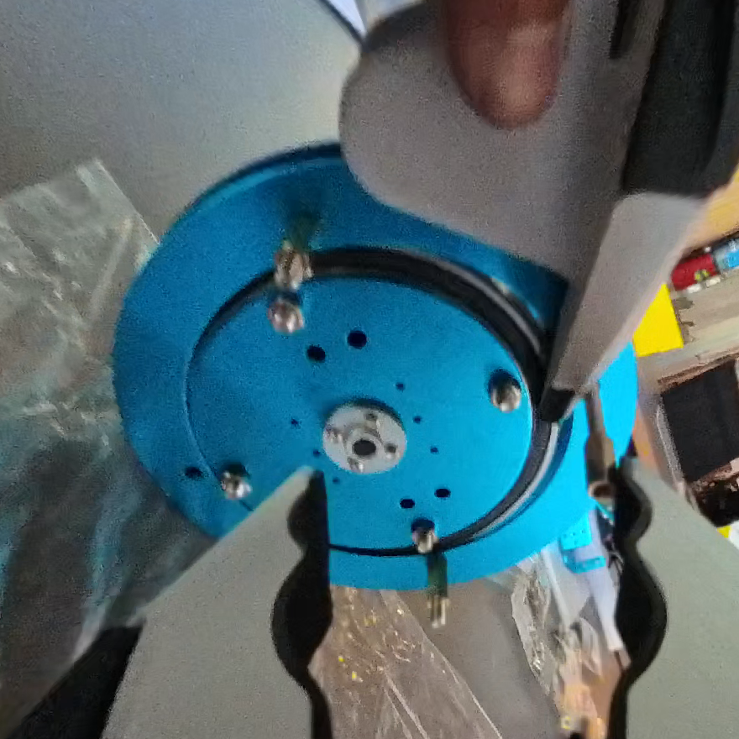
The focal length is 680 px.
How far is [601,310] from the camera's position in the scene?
12.4 cm

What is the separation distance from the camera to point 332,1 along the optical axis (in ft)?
1.454

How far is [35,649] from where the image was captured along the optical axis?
0.452ft

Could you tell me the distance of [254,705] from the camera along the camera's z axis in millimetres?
74

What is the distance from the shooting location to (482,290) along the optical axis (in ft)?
0.467

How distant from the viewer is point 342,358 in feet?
0.497
